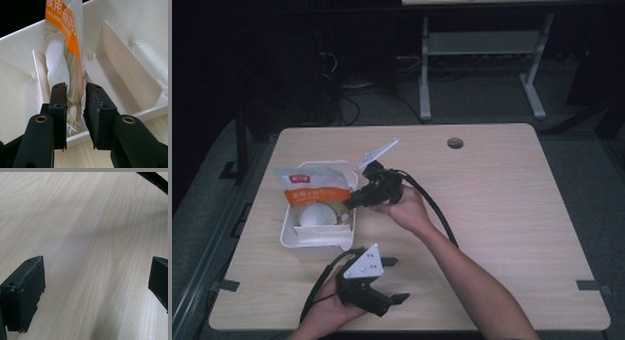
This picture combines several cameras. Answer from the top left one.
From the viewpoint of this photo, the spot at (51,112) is 7.3 centimetres away.
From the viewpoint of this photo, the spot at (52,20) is 16.7 centimetres away.
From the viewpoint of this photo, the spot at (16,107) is 21.5 centimetres away.
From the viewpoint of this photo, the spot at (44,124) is 6.4 centimetres away.
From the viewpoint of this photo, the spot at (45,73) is 20.6 centimetres away.
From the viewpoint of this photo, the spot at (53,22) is 16.7 centimetres away.
